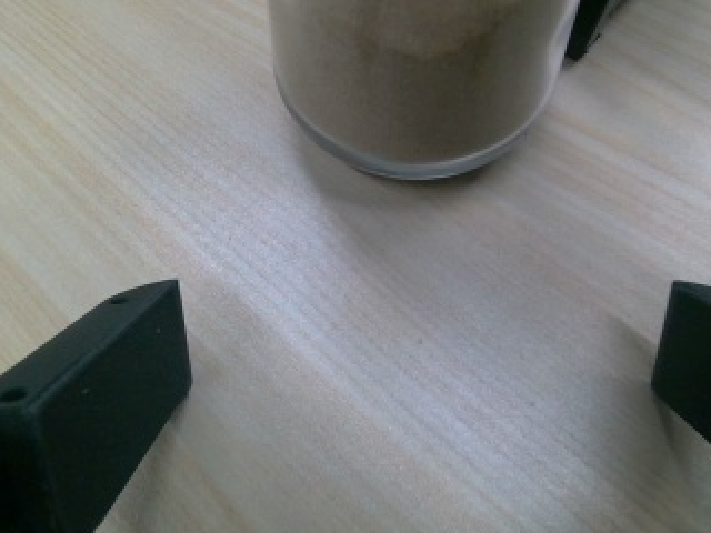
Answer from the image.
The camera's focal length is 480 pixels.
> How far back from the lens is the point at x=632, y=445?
~12.2 centimeters
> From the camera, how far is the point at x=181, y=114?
~17.7 centimeters
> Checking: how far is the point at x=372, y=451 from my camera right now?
~12.3 centimeters
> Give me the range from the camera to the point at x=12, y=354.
~13.7 centimeters
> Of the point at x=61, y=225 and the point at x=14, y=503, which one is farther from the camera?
the point at x=61, y=225
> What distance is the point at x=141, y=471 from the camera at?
~11.8 centimeters
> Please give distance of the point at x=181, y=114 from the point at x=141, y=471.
~12.1 centimeters
